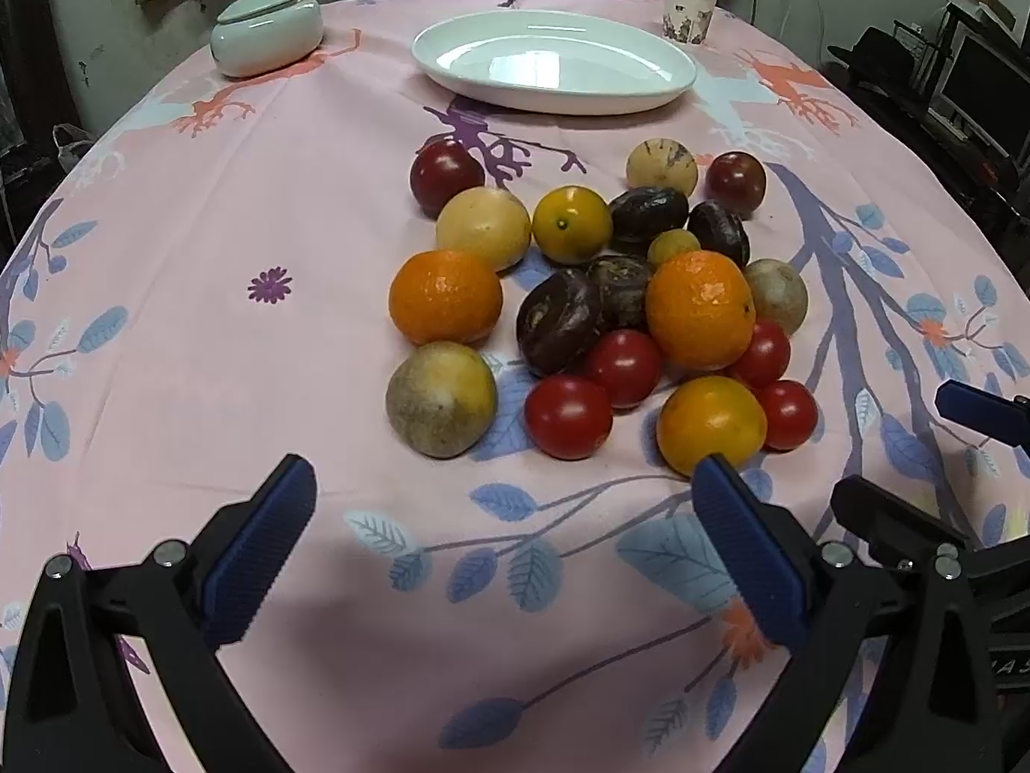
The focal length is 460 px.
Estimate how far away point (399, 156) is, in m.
0.284
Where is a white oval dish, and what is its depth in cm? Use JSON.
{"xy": [266, 29], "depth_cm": 37.0}
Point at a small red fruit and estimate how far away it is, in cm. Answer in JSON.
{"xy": [566, 412], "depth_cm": 15.3}
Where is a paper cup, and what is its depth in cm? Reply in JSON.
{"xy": [687, 2], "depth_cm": 40.8}
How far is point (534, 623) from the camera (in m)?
0.124
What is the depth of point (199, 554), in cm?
6.5
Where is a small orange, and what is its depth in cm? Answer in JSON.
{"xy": [445, 293], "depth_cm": 17.1}
